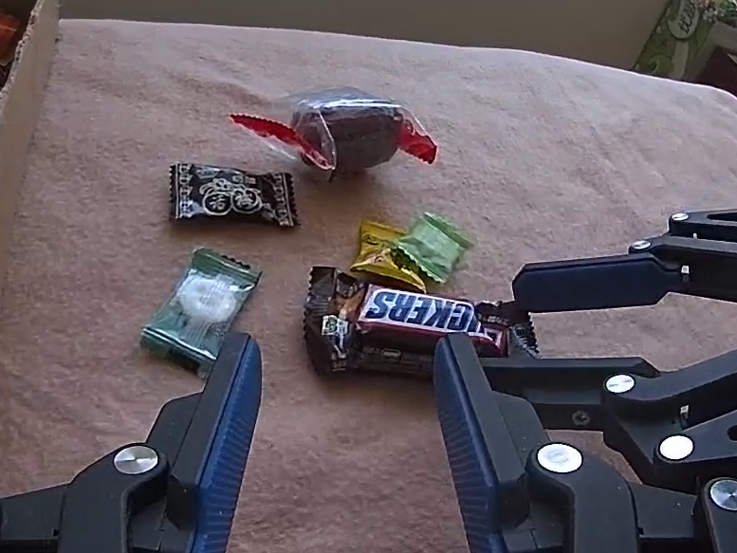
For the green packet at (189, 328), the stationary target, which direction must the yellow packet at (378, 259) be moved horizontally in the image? Left.
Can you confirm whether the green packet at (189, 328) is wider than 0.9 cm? Yep.
